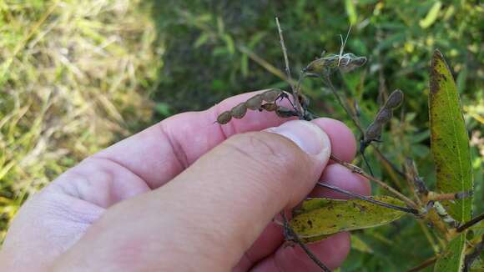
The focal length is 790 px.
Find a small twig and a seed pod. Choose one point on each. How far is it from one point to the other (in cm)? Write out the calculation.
Small twig: pixel (369, 199), depth ≈ 24.8 cm
Seed pod: pixel (350, 62), depth ≈ 25.8 cm
Offset in the image plane ≈ 4.4 cm
Depth offset = 25.8 − 24.8 = 1.0 cm
Straight-line distance = √(offset in the image plane² + depth offset²) = √(4.4² + 1.0²) = 4.5 cm
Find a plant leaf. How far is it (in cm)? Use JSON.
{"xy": [449, 138], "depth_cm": 25.4}
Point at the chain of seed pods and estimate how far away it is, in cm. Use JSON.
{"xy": [259, 106], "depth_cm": 25.8}
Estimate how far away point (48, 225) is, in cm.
29.1
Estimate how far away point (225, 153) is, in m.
0.25
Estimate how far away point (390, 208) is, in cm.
24.8
